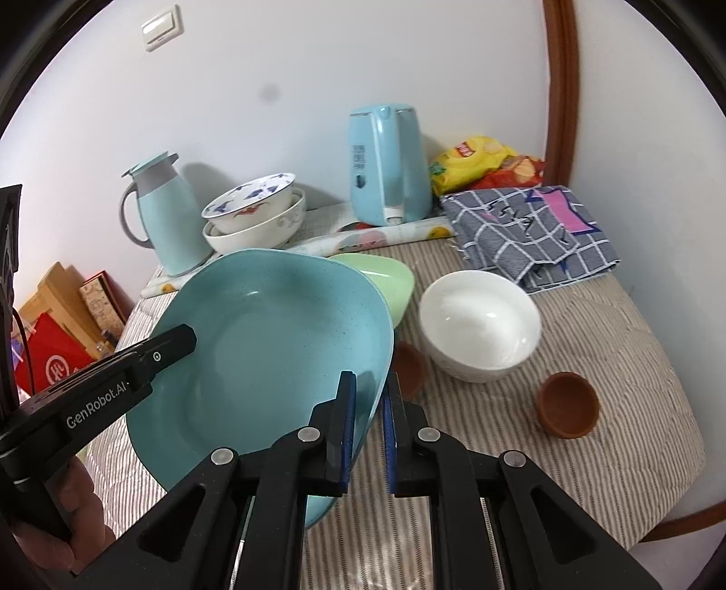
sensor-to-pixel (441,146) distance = 0.501 m
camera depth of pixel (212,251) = 0.499 m
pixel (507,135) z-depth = 0.483 m
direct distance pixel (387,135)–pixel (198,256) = 0.409 m
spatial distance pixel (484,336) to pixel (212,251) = 0.515 m
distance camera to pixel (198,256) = 0.469 m
